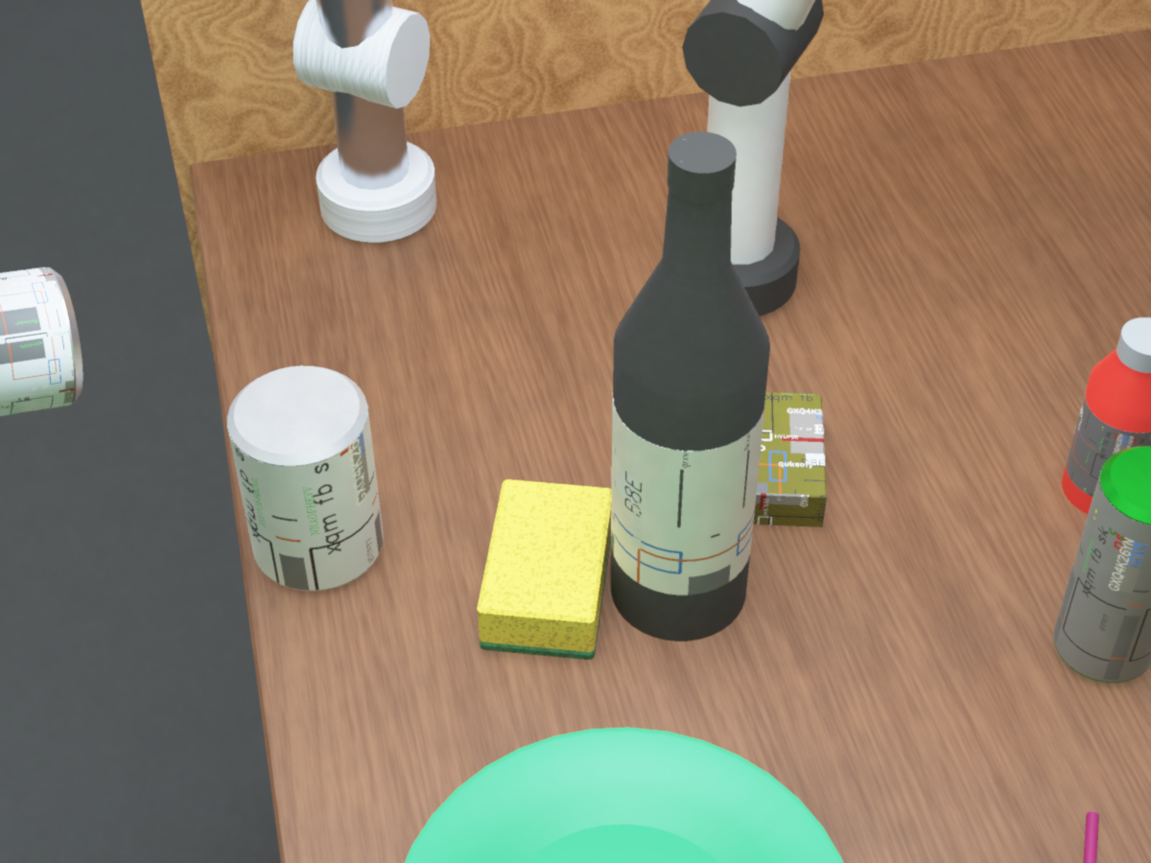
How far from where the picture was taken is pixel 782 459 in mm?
1048

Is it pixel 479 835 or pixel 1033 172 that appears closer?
pixel 479 835

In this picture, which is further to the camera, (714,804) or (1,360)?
(714,804)

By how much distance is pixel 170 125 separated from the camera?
1262mm

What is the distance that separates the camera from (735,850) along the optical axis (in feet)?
2.927

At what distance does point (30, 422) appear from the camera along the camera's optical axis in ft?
7.238

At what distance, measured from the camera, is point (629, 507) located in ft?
3.061

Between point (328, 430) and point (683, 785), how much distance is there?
10.16 inches

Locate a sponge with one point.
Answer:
(546, 570)

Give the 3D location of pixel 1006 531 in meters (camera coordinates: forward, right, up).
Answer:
(1.044, 0.247, -0.057)

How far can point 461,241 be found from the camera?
4.027ft

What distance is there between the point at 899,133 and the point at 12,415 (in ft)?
4.274

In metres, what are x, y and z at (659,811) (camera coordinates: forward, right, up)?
(0.908, 0.042, -0.189)

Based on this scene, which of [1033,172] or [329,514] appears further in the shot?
[1033,172]

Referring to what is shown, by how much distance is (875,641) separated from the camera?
0.990m

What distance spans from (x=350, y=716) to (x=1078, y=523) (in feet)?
1.407

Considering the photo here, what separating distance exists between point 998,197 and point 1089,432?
288 millimetres

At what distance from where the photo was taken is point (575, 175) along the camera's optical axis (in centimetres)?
127.6
